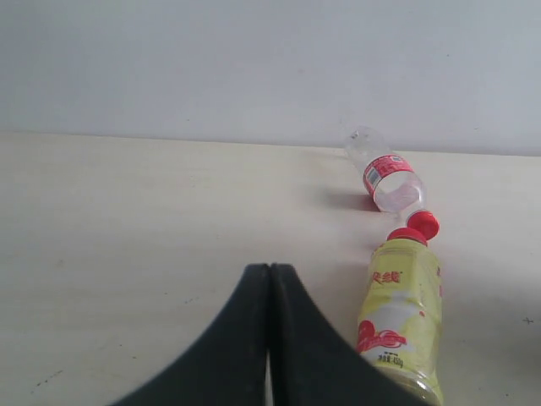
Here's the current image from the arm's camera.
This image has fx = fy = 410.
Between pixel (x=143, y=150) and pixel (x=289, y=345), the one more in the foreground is pixel (x=289, y=345).
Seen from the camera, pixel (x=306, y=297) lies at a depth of 96 mm.
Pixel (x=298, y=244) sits 465 mm from the camera.
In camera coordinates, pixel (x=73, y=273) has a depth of 394 mm.
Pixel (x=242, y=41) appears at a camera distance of 612 mm.
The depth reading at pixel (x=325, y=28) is 617 mm.
